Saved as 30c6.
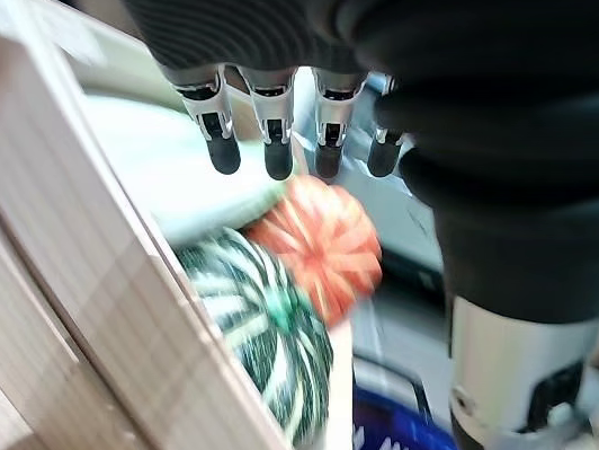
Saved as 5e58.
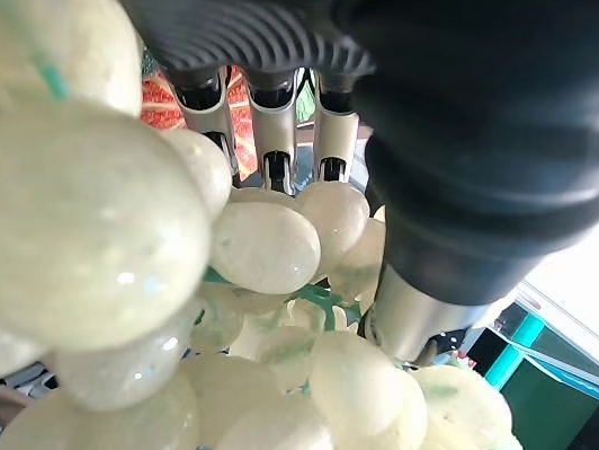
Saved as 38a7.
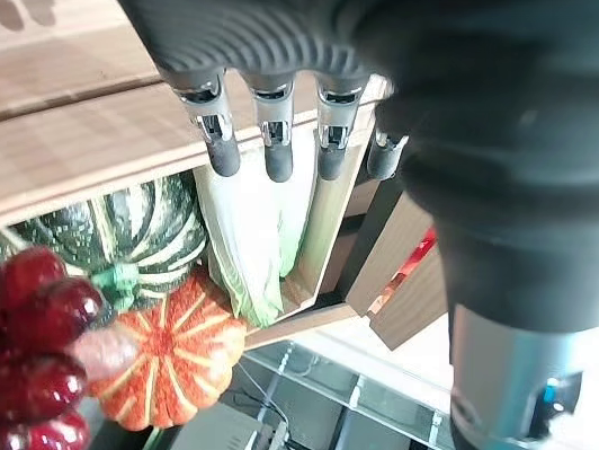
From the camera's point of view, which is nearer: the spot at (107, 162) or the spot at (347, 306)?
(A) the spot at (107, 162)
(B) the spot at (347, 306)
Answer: A
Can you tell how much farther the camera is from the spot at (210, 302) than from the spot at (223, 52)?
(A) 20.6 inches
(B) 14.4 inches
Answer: B
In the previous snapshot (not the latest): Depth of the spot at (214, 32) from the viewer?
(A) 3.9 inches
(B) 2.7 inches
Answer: B
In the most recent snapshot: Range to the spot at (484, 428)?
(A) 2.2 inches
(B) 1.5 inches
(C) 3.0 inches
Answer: C
